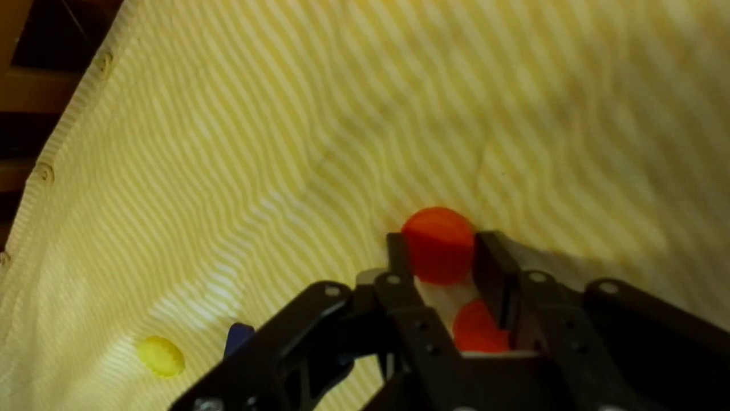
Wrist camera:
1. How far does the spot at pixel [653, 79] lie from the point of view of this shot?
12 cm
2. Report the point-to-point distance between the orange circle at pixel [438, 252] and the yellow disc at pixel [161, 356].
22 cm
3. Work out how far the orange circle at pixel [438, 252] is from the camera's viewpoint.
16 cm
4. Need the farther of the spot at pixel [299, 358] and the yellow disc at pixel [161, 356] from the camera.
the yellow disc at pixel [161, 356]
5. hey which is further back, the spot at pixel [681, 295] or the spot at pixel [268, 327]
the spot at pixel [681, 295]
